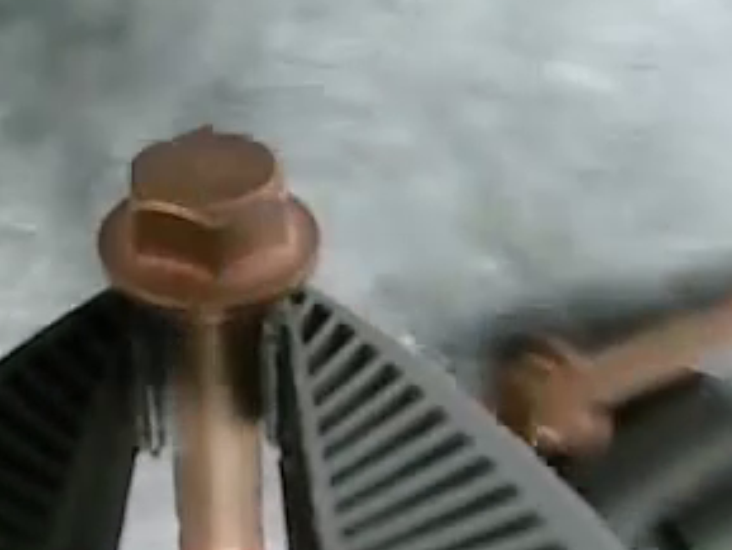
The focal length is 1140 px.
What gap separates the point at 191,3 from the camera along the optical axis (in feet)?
0.557

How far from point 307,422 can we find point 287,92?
86 millimetres

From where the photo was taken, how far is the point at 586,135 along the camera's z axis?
0.210m

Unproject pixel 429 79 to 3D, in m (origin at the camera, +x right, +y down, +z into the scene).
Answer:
(0.011, -0.033, 0.193)

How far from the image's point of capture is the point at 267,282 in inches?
4.63

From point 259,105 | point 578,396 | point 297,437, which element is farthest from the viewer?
point 578,396

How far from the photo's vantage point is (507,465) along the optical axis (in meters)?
0.101

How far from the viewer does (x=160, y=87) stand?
170mm

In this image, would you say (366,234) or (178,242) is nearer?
(178,242)

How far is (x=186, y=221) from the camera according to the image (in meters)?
0.113

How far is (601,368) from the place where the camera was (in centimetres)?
21.1

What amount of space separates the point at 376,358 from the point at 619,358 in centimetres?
10.7

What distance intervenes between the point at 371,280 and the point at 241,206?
82 mm

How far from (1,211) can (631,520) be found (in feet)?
0.397

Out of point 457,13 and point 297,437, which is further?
point 457,13

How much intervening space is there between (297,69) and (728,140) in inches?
3.59

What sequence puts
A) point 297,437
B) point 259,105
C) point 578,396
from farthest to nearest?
point 578,396 → point 259,105 → point 297,437

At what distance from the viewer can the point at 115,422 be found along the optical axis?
0.116 meters

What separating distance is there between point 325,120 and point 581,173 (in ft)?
0.172

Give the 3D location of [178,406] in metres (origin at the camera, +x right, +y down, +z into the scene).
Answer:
(-0.021, 0.015, 0.127)

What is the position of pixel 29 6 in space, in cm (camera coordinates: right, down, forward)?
(-4.8, -3.9, 15.8)

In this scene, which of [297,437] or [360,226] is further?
[360,226]

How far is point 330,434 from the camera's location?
104mm
